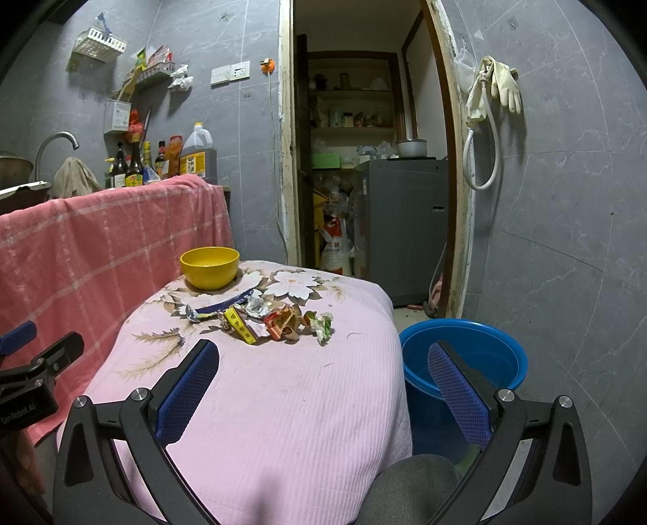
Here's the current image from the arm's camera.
Do you think the spot at pixel (388, 434) or the spot at pixel (479, 191) is closer to the camera? Use a full sentence.

The nearer to the camera, of the spot at pixel (388, 434) and the spot at pixel (479, 191), is the spot at pixel (388, 434).

What is the true 3D distance from the spot at pixel (212, 127) to the spot at pixel (479, 191) in cm? Use a full sentence.

distance from the spot at pixel (212, 127) to the spot at pixel (479, 191) is roughly 104.2 centimetres

Need depth of the spot at pixel (428, 149) from the camera. (Unit: cm) Use a full sentence.

The spot at pixel (428, 149) appears at a camera distance of 148.8 centimetres.

Can you estimate how far the spot at pixel (388, 434) is from the spot at pixel (428, 149) in cm? Use a full sentence.

The distance from the spot at pixel (428, 149) to the spot at pixel (388, 434) is 176.7 centimetres.

whats closer to the camera the spot at pixel (491, 153) or the spot at pixel (371, 132)
Use a full sentence.

For the spot at pixel (491, 153) versus the spot at pixel (371, 132), closer to the camera is the spot at pixel (491, 153).

Guess how far the spot at pixel (212, 127) is from the lens. (Unit: cm) Tell me briefly.

The spot at pixel (212, 127) sits 79.3 centimetres from the camera.

Estimate the real-world distance between the spot at pixel (427, 165) and the spot at pixel (371, 132). (Unit: cm) Use a full sentence.

The spot at pixel (427, 165) and the spot at pixel (371, 132) are 100.8 centimetres apart.

